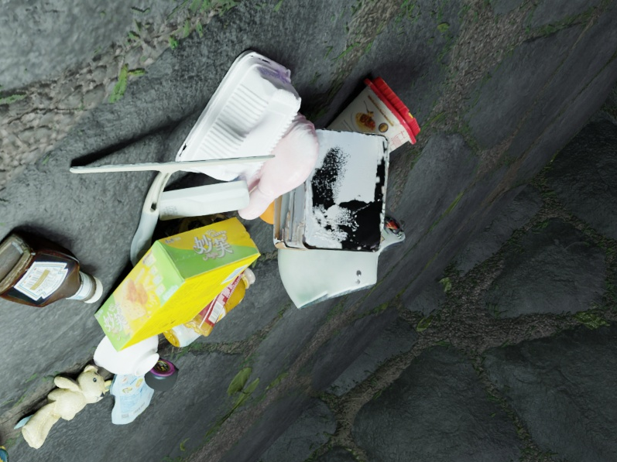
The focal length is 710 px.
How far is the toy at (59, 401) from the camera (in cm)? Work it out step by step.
Edge pixels: (21, 433), (98, 372)
Actual size parallel to the image plane ≈ 15.2 cm
Apparent size = √((98 − 21)² + (433 − 372)²) = 98 px
Distance = focal length × actual size / apparent size = 710 × 15.2 / 98 = 110.1 cm
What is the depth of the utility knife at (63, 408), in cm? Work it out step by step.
Edge pixels: (14, 428), (97, 369)
Actual size parallel to the image plane ≈ 16.7 cm
Apparent size = √((97 − 14)² + (428 − 369)²) = 102 px
Distance = focal length × actual size / apparent size = 710 × 16.7 / 102 = 116.2 cm
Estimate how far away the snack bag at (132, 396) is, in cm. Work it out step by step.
Edge pixels: (130, 374), (130, 423)
Actual size parallel to the image plane ≈ 9.0 cm
Apparent size = 423 − 374 = 49 px
Distance = focal length × actual size / apparent size = 710 × 9.0 / 49 = 130.4 cm
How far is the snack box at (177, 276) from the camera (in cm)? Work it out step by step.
Edge pixels: (109, 340), (238, 219)
Actual size parallel to the image plane ≈ 25.2 cm
Apparent size = √((238 − 109)² + (340 − 219)²) = 177 px
Distance = focal length × actual size / apparent size = 710 × 25.2 / 177 = 101.1 cm
